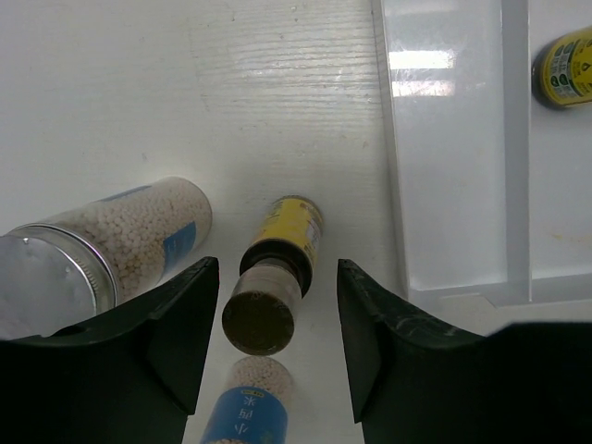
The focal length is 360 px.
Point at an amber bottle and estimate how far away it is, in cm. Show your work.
Position in the image: (564, 67)
Opposite edges: (561, 37), (561, 108)
Span in the image = 108 - 37 = 71 px
Actual span ≈ 4.1 cm
Depth = focal length * actual span / span in the image = 360 * 4.1 / 71 = 20.8 cm
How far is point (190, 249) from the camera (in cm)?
24.8
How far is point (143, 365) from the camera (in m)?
0.077
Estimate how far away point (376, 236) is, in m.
0.277
